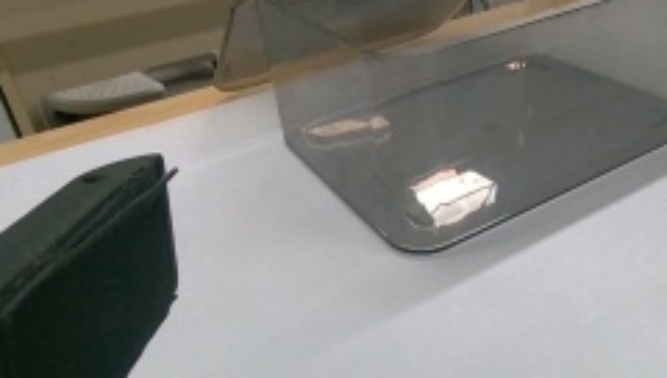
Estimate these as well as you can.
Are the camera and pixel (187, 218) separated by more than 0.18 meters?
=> yes
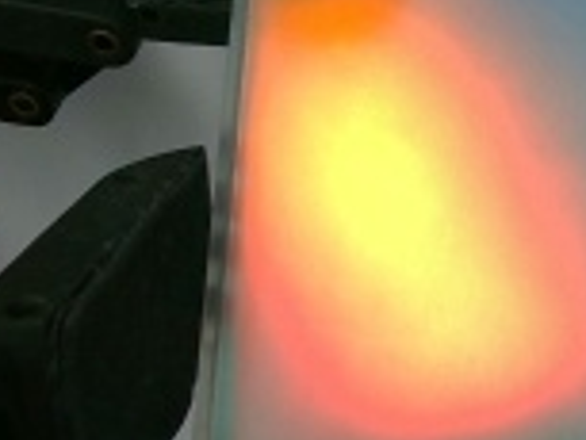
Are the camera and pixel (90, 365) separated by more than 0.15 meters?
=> no
